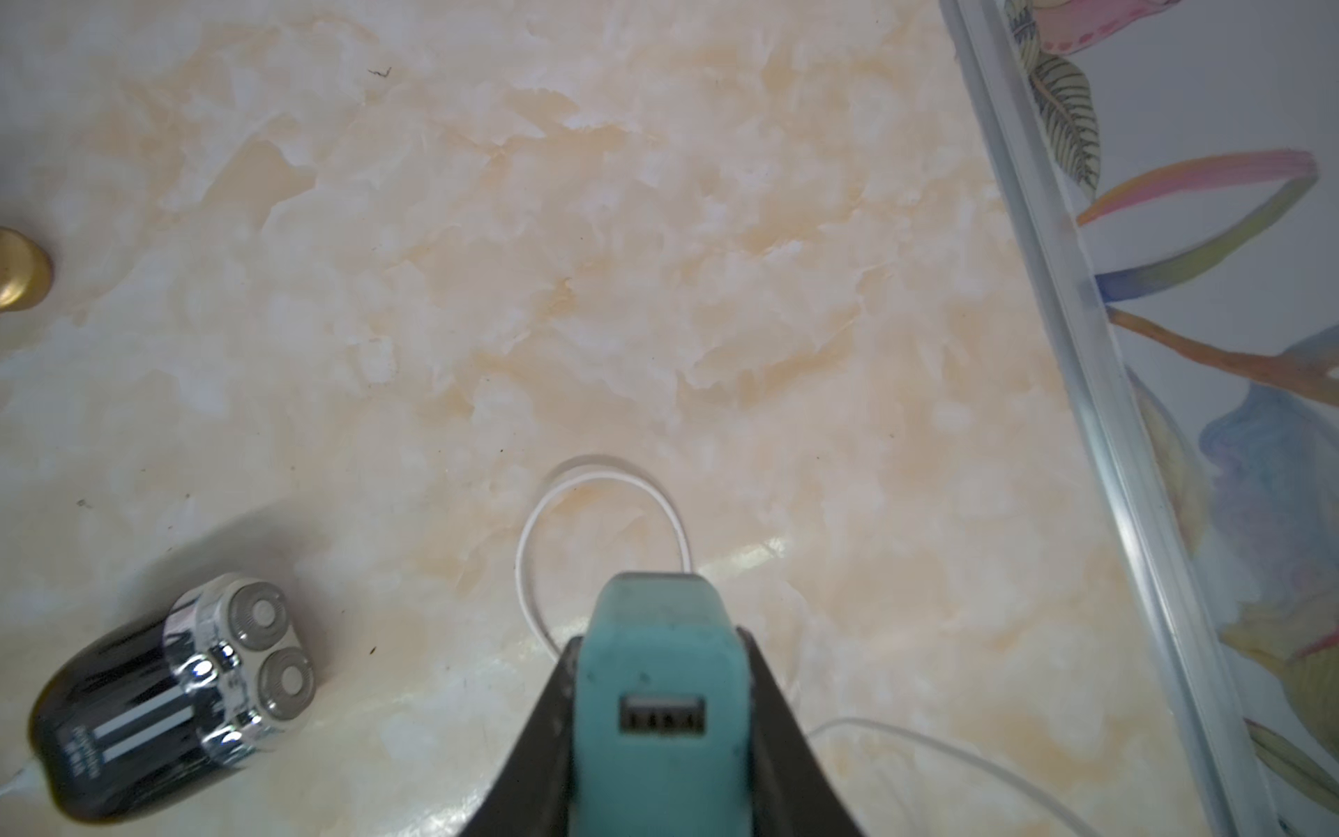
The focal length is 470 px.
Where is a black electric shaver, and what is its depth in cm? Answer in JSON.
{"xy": [188, 690], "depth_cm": 14.1}
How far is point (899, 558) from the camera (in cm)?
18.9
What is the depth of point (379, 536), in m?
0.178
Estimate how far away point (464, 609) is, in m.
0.179
